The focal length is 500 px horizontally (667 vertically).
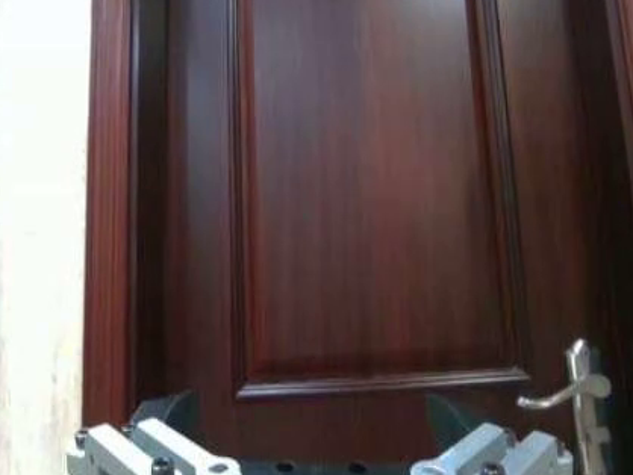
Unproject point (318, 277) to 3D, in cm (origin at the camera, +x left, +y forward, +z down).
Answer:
(-0.2, 79.7, 4.8)

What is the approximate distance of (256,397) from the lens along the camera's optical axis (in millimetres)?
777

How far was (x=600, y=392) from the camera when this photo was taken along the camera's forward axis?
67.8 cm

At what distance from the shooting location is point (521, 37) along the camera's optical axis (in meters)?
0.814

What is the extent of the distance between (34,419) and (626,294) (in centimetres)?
86.8

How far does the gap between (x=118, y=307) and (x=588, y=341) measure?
684 millimetres

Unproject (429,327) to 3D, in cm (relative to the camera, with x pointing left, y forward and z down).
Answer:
(-17.0, 76.4, 10.3)

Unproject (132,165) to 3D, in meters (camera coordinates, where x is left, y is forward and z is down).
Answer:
(0.288, 0.751, -0.084)

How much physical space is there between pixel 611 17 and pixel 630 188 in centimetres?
18.4

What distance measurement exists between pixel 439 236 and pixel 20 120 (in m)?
0.705

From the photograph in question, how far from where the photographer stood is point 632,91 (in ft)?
2.228

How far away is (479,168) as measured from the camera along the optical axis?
0.791 meters

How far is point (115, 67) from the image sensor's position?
0.771 meters

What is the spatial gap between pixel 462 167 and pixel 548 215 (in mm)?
137

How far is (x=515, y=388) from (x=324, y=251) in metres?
0.321

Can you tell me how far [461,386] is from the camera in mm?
740

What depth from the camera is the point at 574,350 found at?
28.55 inches

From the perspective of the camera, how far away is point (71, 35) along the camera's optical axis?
0.809m
